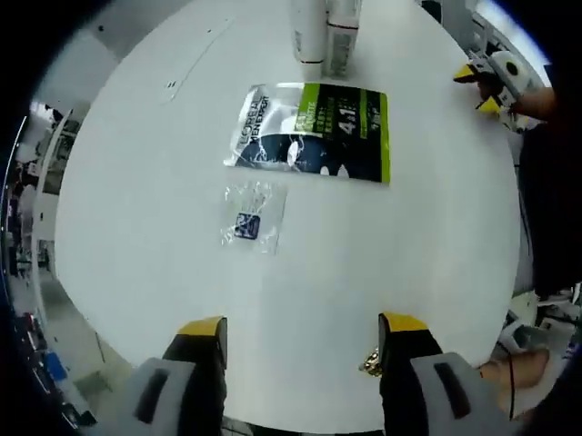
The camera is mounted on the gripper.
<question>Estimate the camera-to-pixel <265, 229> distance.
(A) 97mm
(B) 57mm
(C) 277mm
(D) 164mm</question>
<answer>(D)</answer>
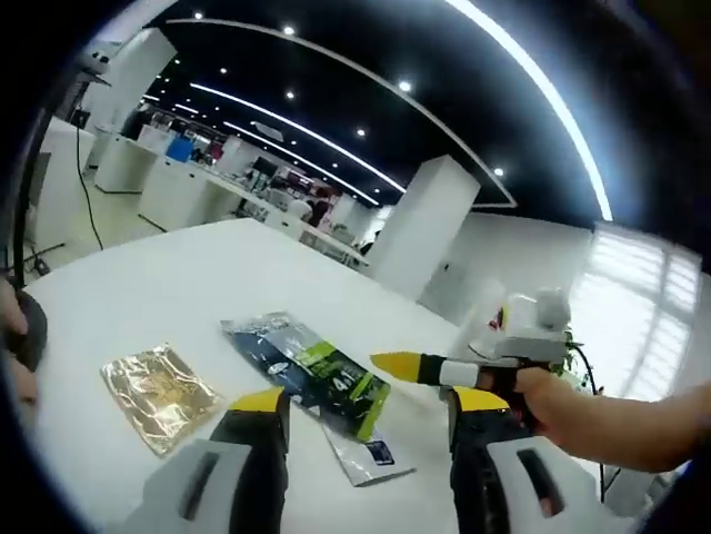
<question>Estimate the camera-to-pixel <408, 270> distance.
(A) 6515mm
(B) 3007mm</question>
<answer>(B)</answer>
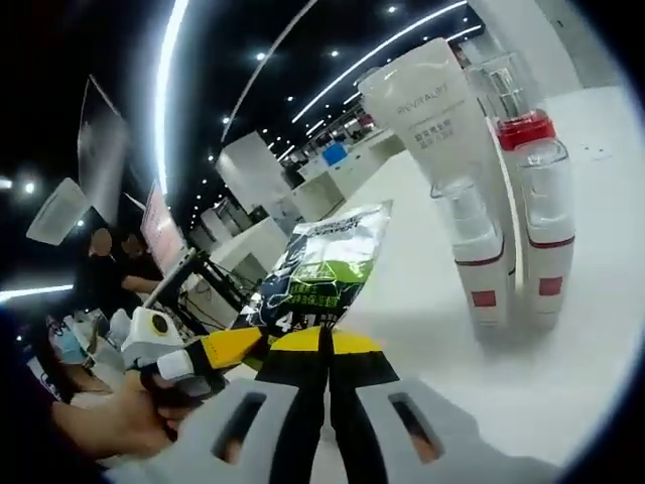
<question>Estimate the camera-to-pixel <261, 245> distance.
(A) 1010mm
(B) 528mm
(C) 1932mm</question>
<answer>(C)</answer>
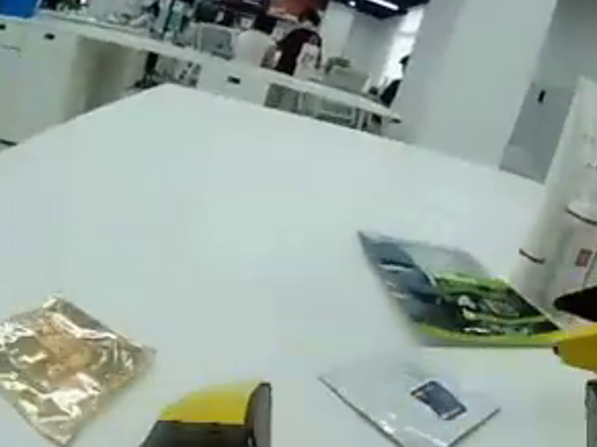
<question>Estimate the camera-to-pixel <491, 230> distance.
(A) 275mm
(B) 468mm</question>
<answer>(B)</answer>
